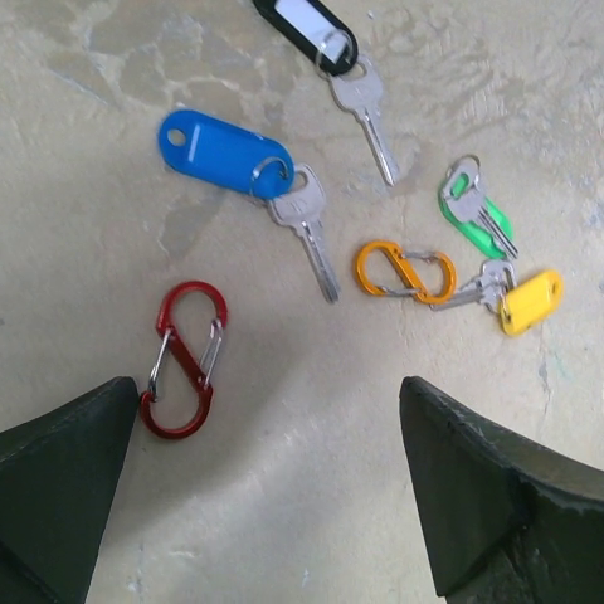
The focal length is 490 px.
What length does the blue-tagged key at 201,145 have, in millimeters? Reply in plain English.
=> At its longest, the blue-tagged key at 201,145 measures roughly 48 millimeters.
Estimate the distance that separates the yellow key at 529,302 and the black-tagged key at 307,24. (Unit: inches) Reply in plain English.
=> A straight line from the yellow key at 529,302 to the black-tagged key at 307,24 would be 6.2 inches long.
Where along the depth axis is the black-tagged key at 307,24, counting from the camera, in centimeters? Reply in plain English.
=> The range from the camera to the black-tagged key at 307,24 is 18.3 centimeters.
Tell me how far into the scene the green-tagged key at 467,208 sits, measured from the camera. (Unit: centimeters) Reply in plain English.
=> The green-tagged key at 467,208 appears at a camera distance of 21.7 centimeters.
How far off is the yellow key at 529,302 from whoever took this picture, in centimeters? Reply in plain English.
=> The range from the camera to the yellow key at 529,302 is 23.2 centimeters.
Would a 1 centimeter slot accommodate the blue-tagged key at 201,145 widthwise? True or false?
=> False.
